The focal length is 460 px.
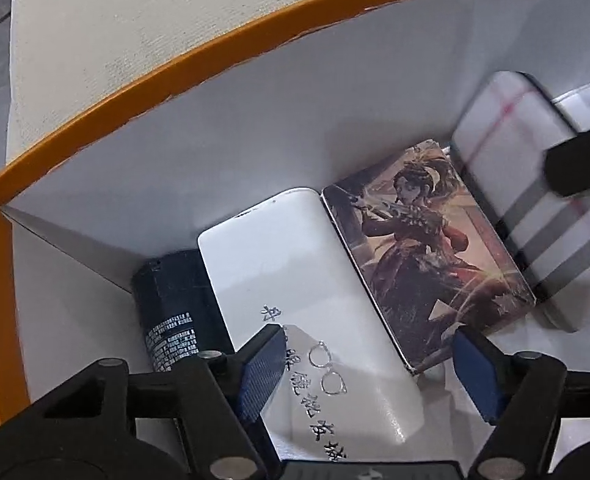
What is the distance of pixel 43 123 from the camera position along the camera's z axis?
21.5cm

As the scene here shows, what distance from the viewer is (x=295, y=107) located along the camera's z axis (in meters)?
0.163

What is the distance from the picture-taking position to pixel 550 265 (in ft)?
0.519

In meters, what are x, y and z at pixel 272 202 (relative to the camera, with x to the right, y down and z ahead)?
(-0.010, -0.016, 0.201)

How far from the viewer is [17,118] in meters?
0.221

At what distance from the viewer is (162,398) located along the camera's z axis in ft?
0.300

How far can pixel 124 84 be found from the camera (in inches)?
8.16

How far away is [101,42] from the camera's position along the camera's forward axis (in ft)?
0.708

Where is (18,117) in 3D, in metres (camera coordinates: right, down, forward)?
(-0.162, -0.067, 0.221)

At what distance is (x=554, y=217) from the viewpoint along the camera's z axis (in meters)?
0.153

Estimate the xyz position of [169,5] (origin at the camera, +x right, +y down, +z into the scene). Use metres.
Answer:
(-0.070, -0.121, 0.211)

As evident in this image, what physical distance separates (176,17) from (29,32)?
0.113 m

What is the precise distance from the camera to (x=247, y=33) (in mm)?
132

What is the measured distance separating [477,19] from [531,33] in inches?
1.30
